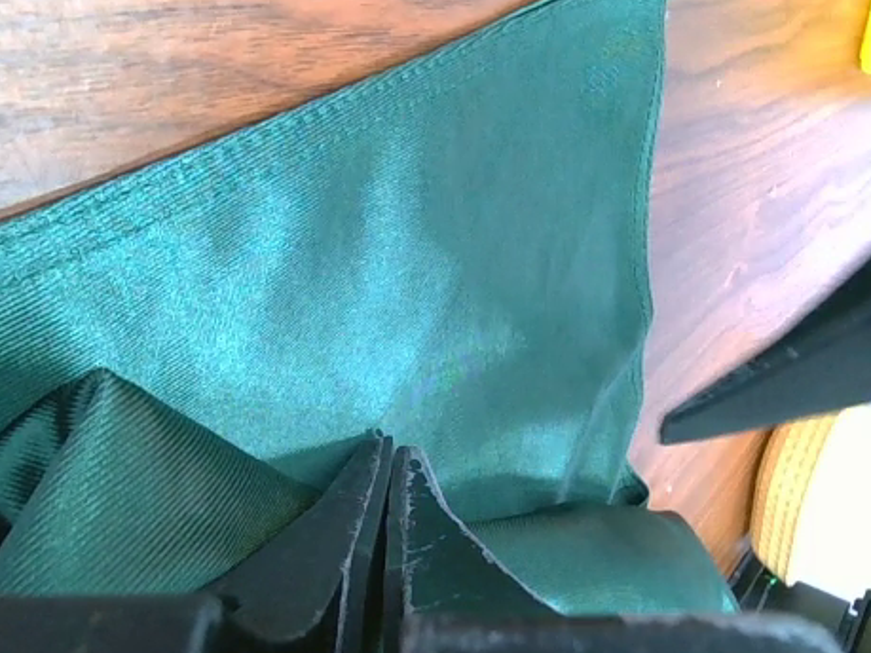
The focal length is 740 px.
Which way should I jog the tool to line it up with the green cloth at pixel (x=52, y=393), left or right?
left
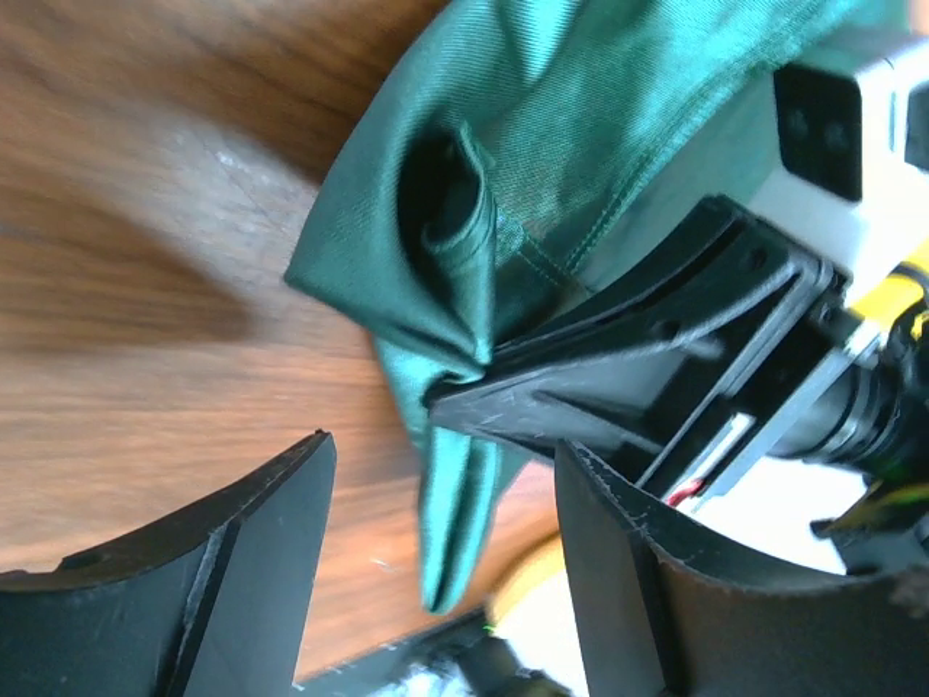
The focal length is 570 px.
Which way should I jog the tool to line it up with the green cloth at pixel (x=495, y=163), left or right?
right
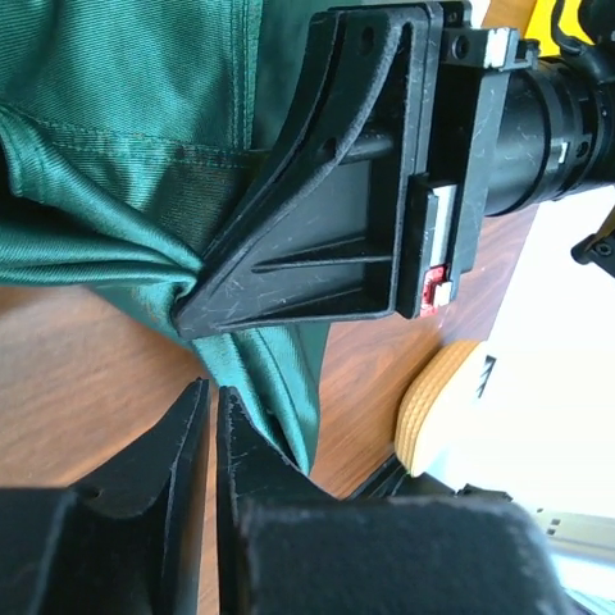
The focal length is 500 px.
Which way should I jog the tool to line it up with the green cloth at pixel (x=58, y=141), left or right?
left
